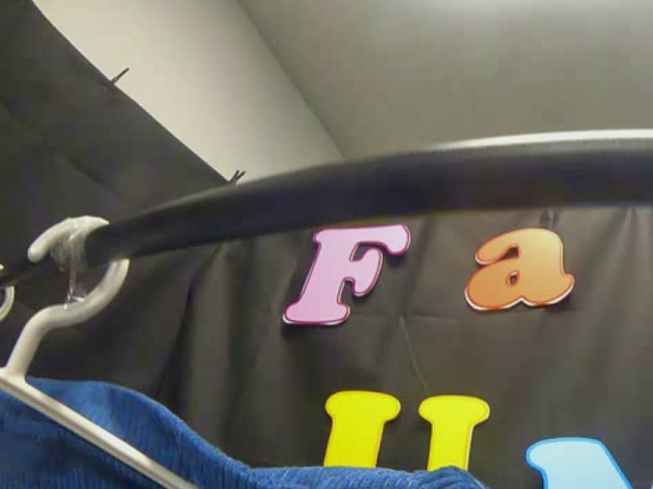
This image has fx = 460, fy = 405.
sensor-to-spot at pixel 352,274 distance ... 101 centimeters.
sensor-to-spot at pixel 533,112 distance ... 200 centimeters.
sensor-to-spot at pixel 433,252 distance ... 99 centimeters.
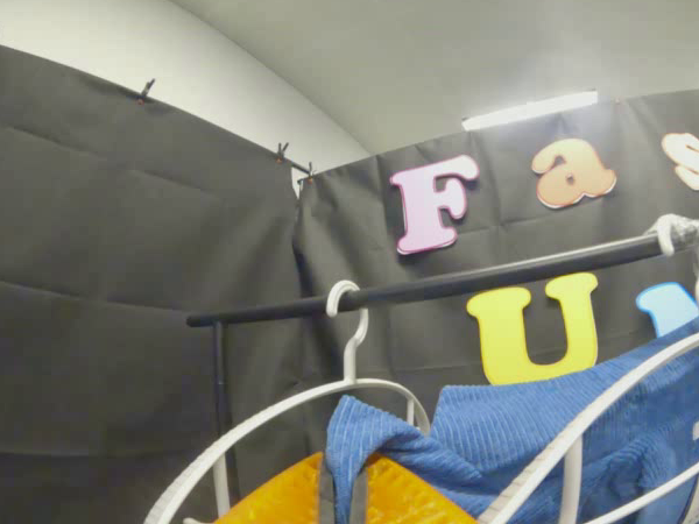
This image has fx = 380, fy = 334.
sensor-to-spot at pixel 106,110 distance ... 85 centimeters.
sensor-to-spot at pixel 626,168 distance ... 80 centimeters.
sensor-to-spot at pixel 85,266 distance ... 71 centimeters.
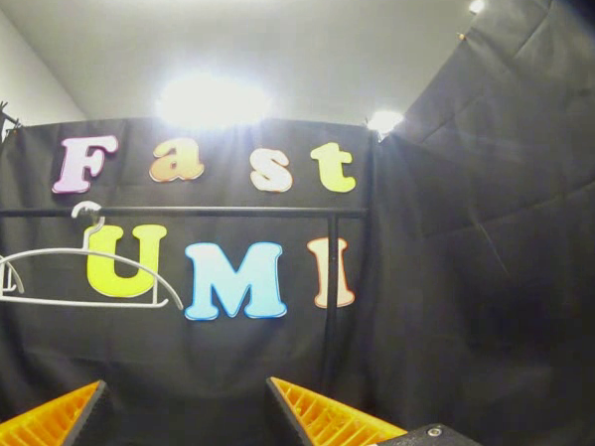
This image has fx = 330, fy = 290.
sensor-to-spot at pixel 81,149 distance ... 109 centimeters.
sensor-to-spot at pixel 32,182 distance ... 96 centimeters.
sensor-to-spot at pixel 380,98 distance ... 294 centimeters.
